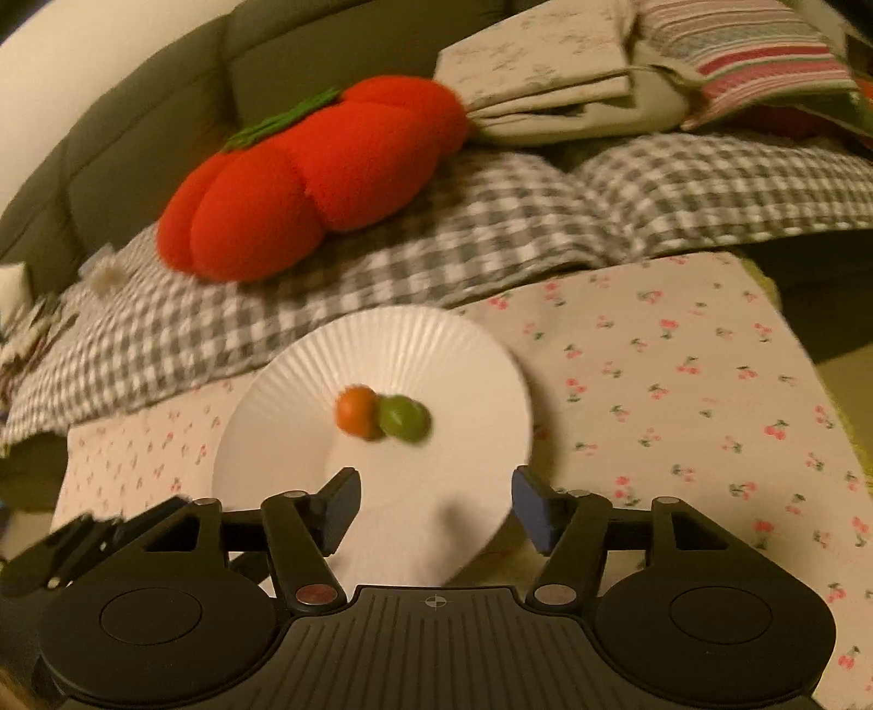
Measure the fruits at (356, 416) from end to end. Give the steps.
True size ≈ 3.6 cm
Edge pixels: (354, 385), (358, 438)
Apparent size = sqrt((358 - 354)^2 + (438 - 385)^2) = 53 px
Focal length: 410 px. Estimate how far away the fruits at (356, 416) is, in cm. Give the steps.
Distance from the camera = focal length * true size / apparent size = 410 * 3.6 / 53 = 27.8 cm
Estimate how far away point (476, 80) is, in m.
0.431
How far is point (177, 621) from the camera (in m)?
0.043
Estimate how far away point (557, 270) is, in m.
0.309
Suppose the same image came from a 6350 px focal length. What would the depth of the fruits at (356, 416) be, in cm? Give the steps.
Distance from the camera = focal length * true size / apparent size = 6350 * 3.6 / 53 = 431.3 cm
